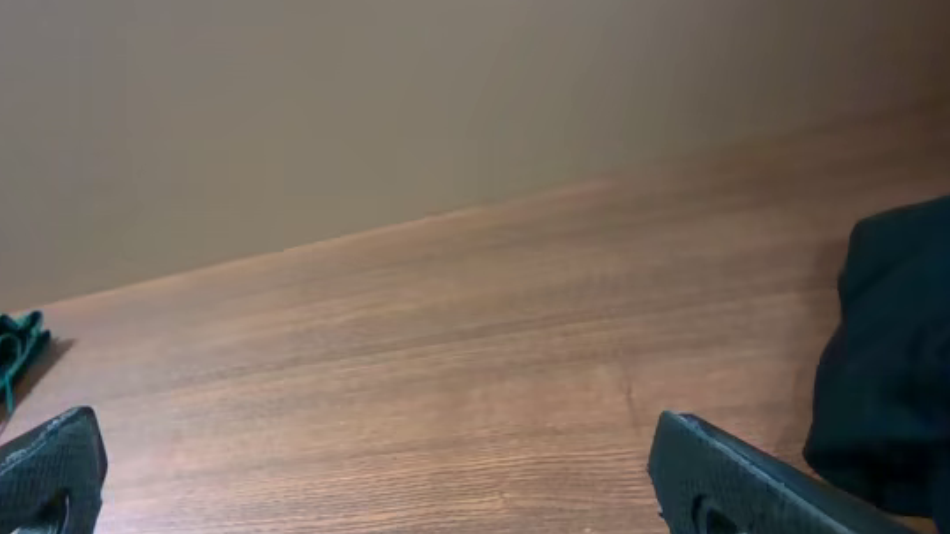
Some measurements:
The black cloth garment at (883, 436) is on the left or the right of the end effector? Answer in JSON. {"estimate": "right"}
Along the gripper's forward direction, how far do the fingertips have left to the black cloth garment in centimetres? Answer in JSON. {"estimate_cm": 10.2}
